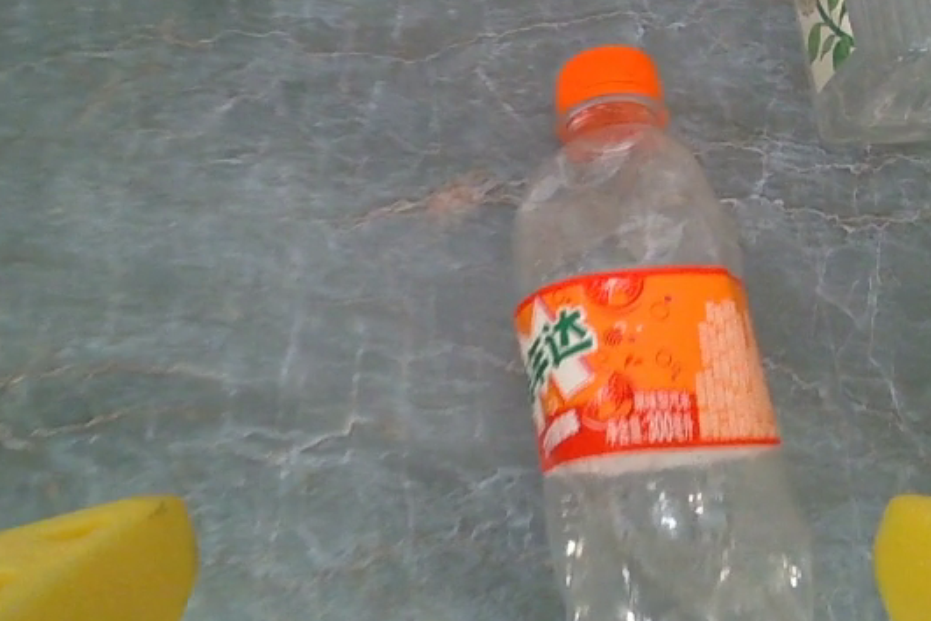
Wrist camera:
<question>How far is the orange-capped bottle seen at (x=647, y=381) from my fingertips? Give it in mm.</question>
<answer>60 mm</answer>
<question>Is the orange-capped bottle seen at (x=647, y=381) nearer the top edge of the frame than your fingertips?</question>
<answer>yes</answer>
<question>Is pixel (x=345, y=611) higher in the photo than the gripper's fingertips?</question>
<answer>no</answer>
